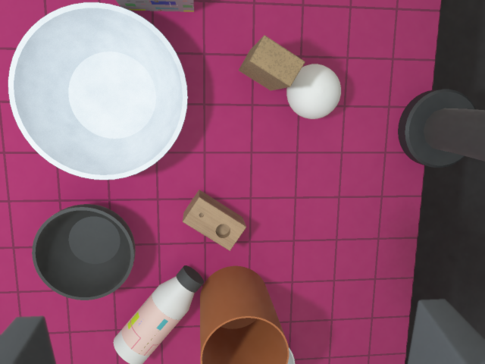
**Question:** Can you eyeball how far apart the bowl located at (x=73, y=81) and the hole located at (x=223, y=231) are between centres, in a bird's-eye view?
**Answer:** about 18 centimetres

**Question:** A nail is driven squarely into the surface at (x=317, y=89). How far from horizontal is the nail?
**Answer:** about 82°

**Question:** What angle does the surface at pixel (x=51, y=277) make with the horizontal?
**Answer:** about 86°

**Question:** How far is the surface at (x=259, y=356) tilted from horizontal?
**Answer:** about 90°

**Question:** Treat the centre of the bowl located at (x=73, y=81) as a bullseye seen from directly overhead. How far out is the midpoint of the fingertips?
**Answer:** about 13 centimetres

